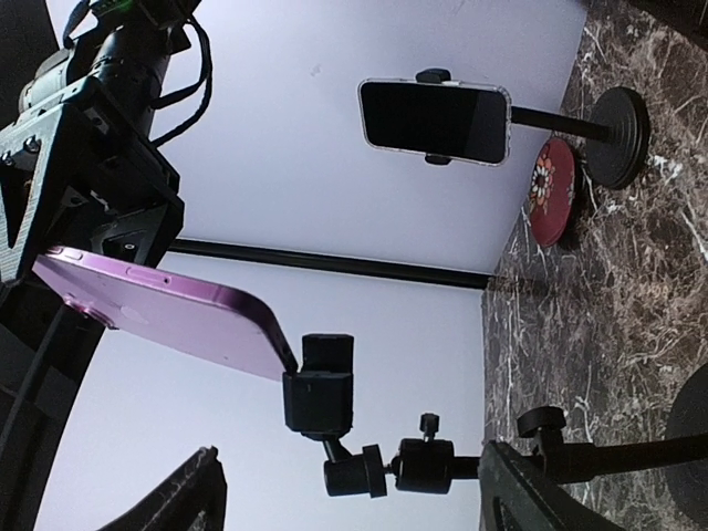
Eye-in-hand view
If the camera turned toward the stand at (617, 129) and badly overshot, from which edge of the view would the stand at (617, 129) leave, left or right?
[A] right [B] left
B
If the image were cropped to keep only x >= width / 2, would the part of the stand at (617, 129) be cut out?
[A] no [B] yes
A
